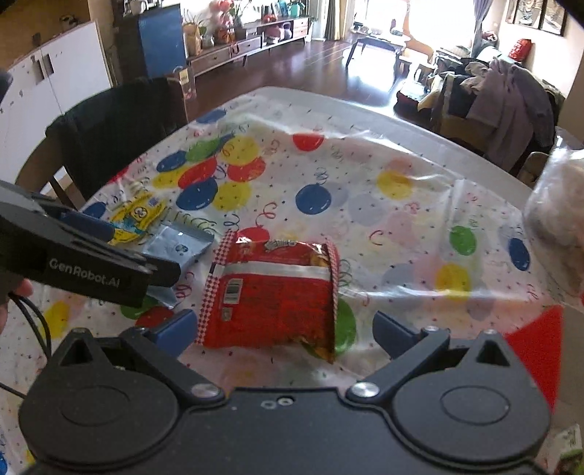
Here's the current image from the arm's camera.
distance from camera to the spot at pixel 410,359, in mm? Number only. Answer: 68
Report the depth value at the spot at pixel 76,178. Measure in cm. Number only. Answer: 43.1
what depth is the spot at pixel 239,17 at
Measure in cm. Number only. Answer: 208.5
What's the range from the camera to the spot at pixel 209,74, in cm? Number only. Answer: 231.1
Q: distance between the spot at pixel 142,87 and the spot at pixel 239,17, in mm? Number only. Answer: 2686
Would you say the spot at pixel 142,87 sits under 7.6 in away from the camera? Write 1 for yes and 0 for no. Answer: 0
